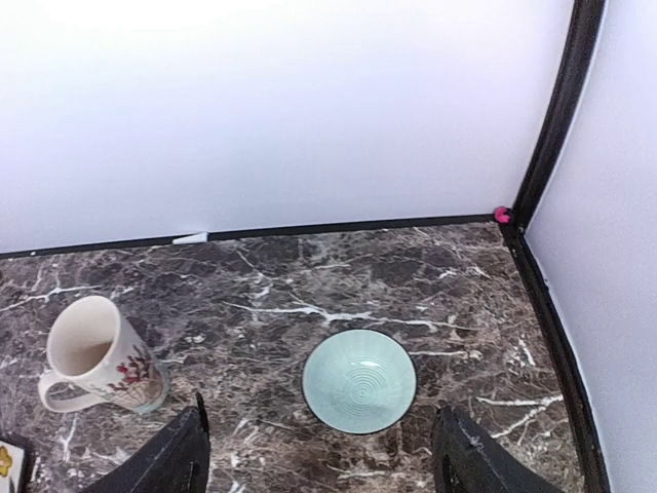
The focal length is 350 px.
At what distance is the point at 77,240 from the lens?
0.591 meters

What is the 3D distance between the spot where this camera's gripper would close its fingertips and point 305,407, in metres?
0.302

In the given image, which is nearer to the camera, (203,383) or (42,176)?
(203,383)

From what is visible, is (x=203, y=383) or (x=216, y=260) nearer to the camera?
(x=203, y=383)

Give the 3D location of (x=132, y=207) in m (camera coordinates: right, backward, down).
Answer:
(-0.314, -0.535, -0.066)

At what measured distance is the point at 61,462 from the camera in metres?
0.314

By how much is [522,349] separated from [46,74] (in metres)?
0.731

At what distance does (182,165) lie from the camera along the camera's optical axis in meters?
0.479

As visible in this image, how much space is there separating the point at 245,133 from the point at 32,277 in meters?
0.514

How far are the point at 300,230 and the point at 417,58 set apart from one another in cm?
30.7

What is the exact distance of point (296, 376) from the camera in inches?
15.47

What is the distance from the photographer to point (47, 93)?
36.6 cm

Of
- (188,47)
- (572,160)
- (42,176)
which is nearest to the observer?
(188,47)

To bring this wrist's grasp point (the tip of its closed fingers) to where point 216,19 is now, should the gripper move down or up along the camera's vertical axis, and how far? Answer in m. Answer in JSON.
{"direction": "up", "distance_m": 0.308}

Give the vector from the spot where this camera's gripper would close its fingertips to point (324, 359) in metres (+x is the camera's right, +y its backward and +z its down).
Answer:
(0.006, -0.251, 0.062)

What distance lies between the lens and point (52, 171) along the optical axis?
0.466 m

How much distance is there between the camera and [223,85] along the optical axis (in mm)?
391

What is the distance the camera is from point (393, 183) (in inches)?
20.14

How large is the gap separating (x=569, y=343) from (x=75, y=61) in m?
0.756

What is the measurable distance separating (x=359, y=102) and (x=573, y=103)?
11.91 inches

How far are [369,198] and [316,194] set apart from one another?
8.1 centimetres

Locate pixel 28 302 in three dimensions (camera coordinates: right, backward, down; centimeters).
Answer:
(-53.4, -48.9, 10.1)

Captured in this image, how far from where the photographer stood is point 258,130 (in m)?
0.442

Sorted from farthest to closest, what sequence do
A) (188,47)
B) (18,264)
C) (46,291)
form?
(18,264) → (46,291) → (188,47)

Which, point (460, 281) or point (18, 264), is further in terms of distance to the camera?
point (18, 264)

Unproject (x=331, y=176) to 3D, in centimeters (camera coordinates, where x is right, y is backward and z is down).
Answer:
(1.7, -50.0, -10.2)

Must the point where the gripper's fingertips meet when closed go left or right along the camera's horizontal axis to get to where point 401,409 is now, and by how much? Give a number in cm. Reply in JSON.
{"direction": "right", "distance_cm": 7.9}
